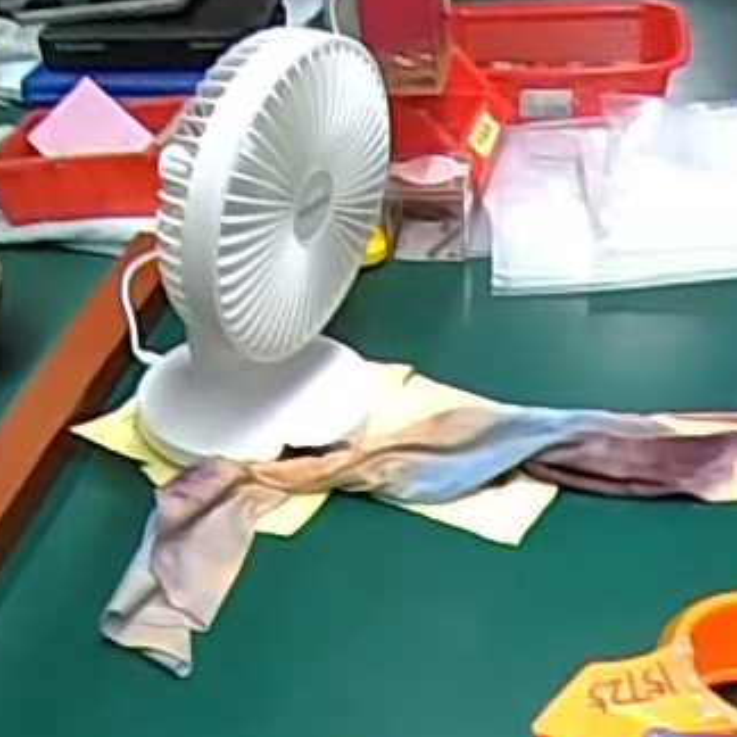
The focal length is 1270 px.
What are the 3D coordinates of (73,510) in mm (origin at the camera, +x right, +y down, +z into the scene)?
(-160, 77, 683)

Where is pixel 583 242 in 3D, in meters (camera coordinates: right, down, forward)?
(0.142, -0.083, 0.848)

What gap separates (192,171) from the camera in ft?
1.927

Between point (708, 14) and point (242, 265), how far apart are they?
0.711 meters

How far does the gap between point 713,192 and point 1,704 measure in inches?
21.52

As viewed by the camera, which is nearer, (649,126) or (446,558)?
(446,558)

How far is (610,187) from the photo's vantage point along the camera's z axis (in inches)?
33.34

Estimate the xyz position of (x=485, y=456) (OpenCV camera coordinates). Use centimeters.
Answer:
(6.3, 4.7, 67.9)

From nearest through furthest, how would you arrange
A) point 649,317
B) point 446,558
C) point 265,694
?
point 265,694, point 446,558, point 649,317

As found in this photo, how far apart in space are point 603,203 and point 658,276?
6.7 cm

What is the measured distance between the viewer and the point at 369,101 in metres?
0.674

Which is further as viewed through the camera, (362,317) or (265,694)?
(362,317)

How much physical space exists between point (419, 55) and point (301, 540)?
0.321 meters

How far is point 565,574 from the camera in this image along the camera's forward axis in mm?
640

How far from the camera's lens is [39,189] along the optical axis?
92.6 cm

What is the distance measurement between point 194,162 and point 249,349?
106 millimetres

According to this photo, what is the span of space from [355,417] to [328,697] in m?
0.220

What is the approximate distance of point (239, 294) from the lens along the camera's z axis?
61.7cm

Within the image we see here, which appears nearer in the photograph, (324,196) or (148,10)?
(324,196)

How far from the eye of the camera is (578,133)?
96.2 centimetres

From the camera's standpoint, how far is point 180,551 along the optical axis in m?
0.633

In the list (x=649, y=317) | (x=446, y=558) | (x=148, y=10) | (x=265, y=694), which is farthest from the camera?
(x=148, y=10)

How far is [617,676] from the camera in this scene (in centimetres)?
49.4
